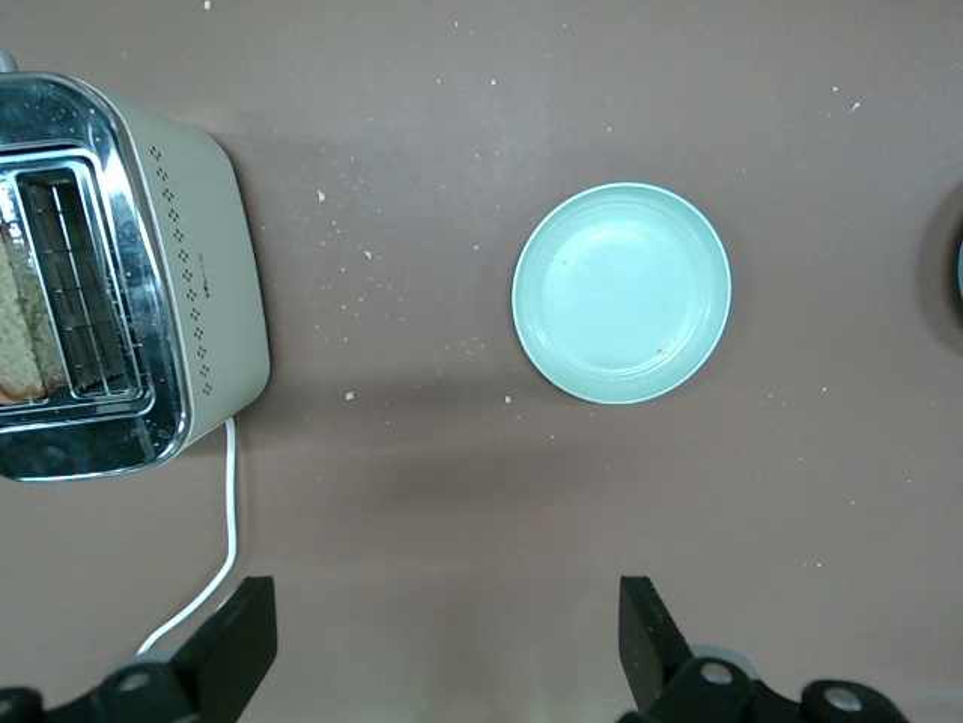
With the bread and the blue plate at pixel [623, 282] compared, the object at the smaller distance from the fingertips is the bread.
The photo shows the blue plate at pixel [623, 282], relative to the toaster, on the right.
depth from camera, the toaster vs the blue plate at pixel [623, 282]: closer
